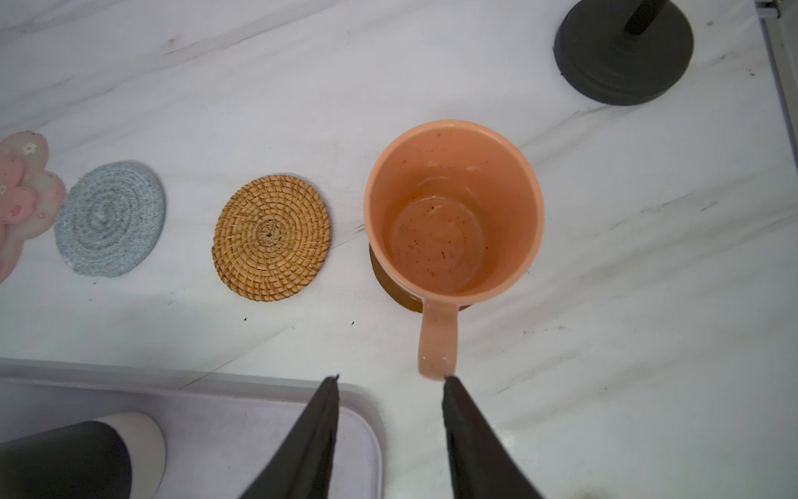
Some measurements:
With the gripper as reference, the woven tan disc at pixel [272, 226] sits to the left.
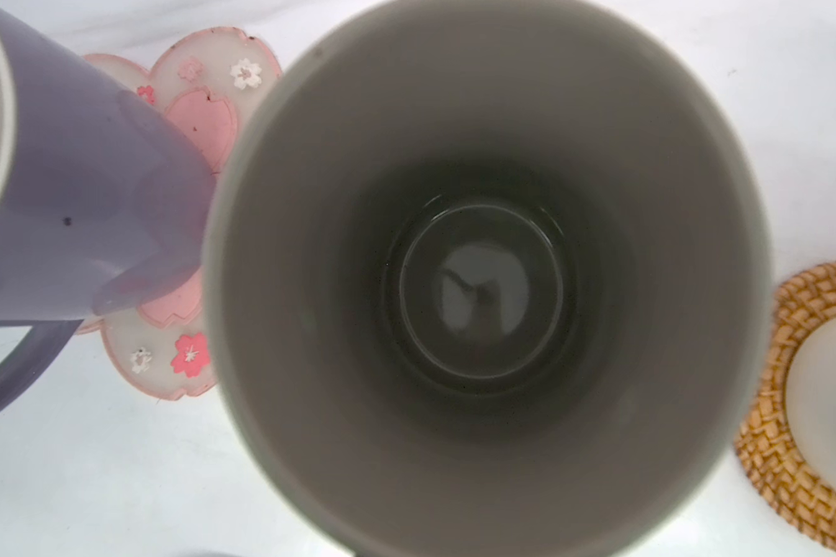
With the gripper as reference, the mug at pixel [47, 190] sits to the left.
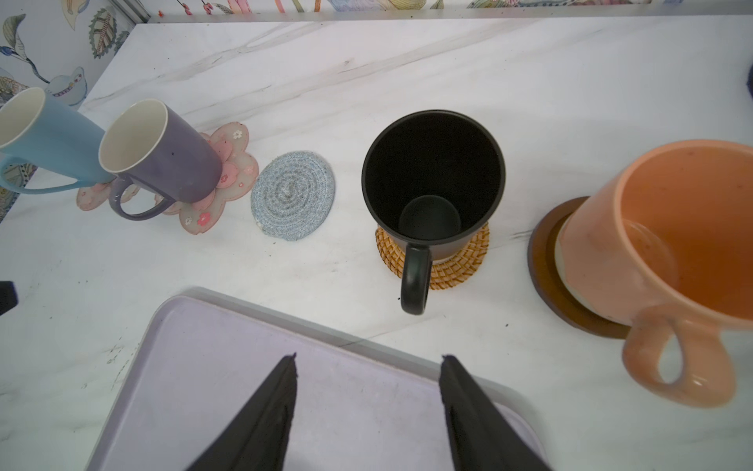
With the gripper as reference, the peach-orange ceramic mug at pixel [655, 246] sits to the right.
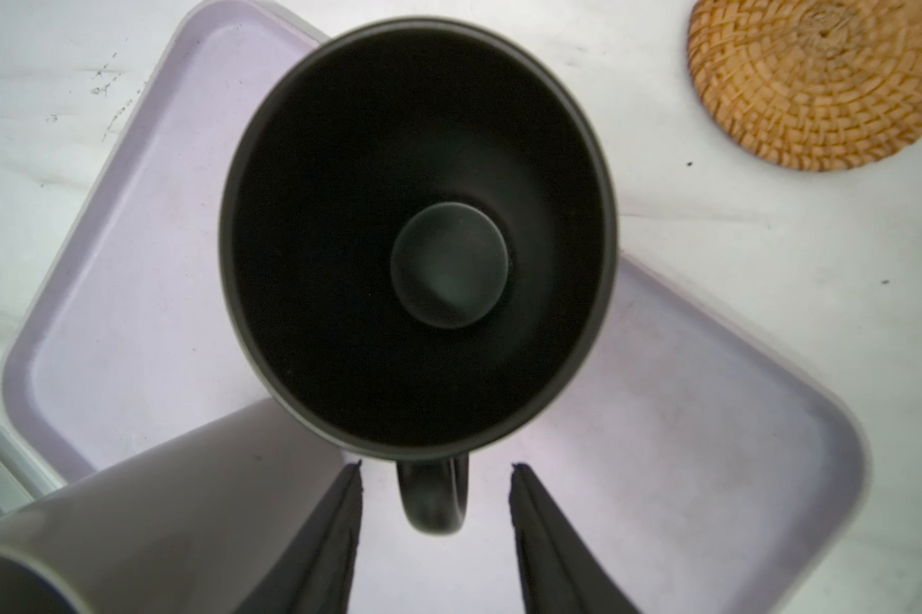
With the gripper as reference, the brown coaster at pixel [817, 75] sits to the right.
